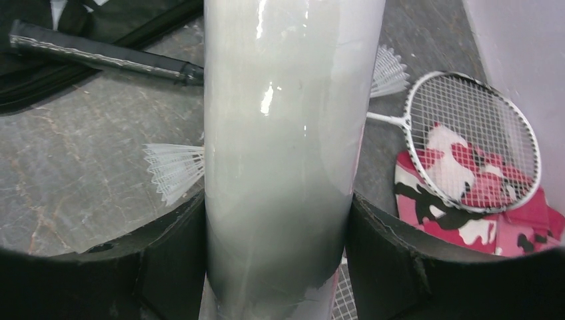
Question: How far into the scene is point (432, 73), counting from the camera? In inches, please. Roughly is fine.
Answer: Point (432, 73) has a depth from the camera of 16 inches.

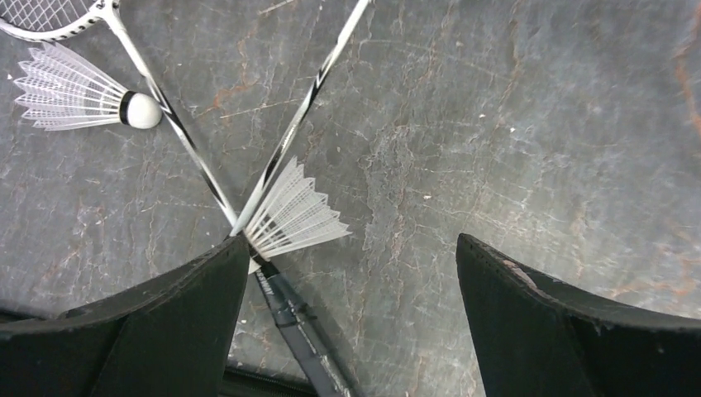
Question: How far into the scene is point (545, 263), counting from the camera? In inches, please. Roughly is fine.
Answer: Point (545, 263) has a depth from the camera of 10 inches.

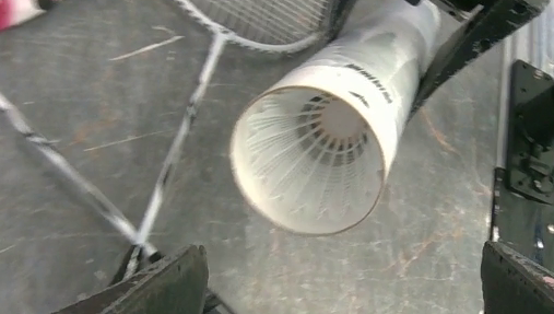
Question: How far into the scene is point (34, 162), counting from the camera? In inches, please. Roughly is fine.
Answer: Point (34, 162) has a depth from the camera of 16 inches.

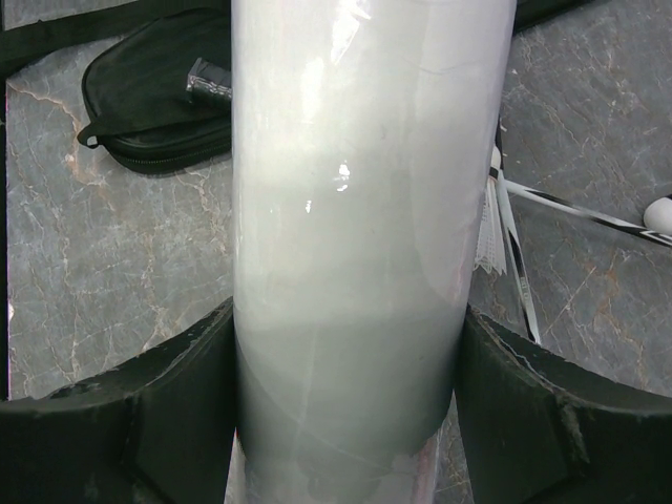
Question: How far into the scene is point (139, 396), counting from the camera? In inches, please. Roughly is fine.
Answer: Point (139, 396) has a depth from the camera of 3 inches.

